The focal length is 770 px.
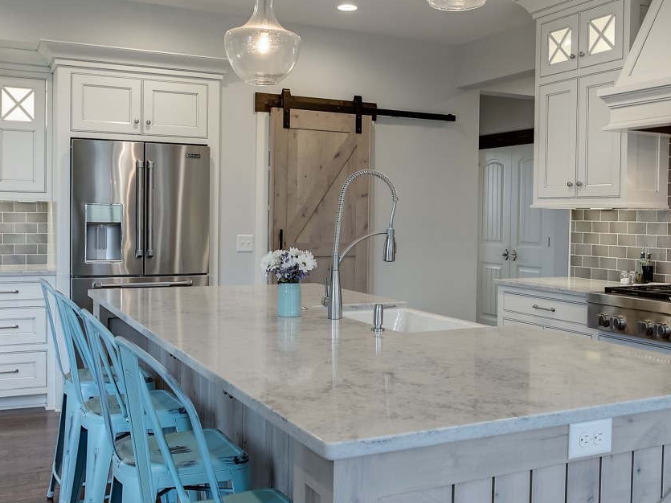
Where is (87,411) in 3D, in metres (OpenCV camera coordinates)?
(-0.87, 0.56, 2.75)

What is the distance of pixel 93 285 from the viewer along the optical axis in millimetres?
5025

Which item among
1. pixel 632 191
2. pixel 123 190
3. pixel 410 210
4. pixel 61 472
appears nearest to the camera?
pixel 61 472

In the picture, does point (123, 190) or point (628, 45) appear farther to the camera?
point (123, 190)

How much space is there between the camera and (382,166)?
621cm

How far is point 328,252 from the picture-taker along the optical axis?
19.7 feet

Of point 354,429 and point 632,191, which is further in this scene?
point 632,191

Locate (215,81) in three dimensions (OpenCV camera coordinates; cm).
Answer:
(-83, -119, 538)

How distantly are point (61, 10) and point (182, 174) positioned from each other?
131cm

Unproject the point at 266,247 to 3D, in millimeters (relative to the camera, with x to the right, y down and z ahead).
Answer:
(-513, -29, 5762)

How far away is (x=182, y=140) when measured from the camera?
529cm

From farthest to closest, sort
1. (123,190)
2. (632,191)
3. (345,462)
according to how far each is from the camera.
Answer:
(123,190) > (632,191) > (345,462)

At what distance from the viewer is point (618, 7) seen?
14.1ft

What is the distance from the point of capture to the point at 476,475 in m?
1.46

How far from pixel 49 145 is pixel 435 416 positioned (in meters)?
4.49

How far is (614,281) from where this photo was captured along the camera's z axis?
15.8 ft

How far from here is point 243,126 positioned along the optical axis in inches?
225

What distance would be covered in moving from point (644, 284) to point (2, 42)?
4.25 meters

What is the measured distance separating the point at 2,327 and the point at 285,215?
2076 millimetres

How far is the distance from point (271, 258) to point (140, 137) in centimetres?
260

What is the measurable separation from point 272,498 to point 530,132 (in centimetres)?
609

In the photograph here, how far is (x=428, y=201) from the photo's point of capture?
6406 mm

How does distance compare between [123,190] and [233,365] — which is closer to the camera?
[233,365]
